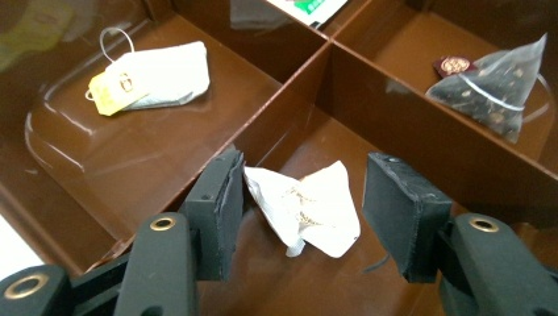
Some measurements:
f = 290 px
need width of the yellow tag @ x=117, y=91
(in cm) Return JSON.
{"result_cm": 2.3}

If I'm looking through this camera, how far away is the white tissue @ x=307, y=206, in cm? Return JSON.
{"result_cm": 11.1}

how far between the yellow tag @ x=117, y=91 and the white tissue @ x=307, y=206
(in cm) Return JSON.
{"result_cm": 12.1}

